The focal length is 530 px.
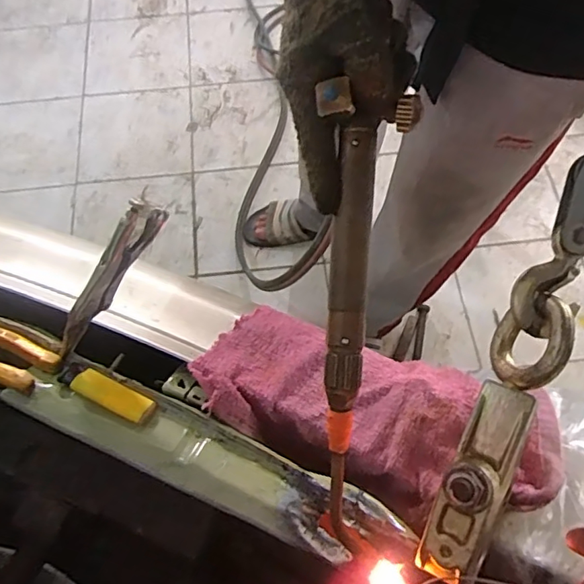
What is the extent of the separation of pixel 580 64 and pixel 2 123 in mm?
1658

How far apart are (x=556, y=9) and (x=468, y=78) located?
9.9cm

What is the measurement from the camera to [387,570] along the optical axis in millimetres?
379

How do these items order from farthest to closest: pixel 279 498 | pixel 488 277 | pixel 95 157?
pixel 95 157 > pixel 488 277 > pixel 279 498

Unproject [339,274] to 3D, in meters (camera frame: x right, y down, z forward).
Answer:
(0.032, -0.012, 0.359)

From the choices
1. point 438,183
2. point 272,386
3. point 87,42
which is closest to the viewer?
point 272,386

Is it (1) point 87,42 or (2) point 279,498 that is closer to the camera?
(2) point 279,498

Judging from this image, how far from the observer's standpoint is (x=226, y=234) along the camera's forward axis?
1347mm

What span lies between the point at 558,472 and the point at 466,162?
32.5cm

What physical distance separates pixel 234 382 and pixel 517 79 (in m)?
0.37

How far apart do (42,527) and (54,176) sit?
1221mm

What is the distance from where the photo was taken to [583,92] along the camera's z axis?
472 mm

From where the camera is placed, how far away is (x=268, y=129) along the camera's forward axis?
4.917 feet

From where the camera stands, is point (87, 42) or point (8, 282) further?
point (87, 42)

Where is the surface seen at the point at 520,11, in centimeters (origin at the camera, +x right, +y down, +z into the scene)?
(17.8, -21.9, 41.7)

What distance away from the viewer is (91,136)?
60.39 inches

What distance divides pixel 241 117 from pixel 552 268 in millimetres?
1282

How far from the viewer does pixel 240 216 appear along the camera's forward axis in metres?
1.36

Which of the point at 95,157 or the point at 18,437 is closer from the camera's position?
the point at 18,437

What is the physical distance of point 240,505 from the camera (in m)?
0.40

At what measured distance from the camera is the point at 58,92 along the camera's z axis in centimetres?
164.0

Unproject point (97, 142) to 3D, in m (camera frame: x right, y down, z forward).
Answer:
(-0.554, -0.426, 1.521)

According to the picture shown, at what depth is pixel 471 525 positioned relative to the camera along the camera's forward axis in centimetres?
34.2
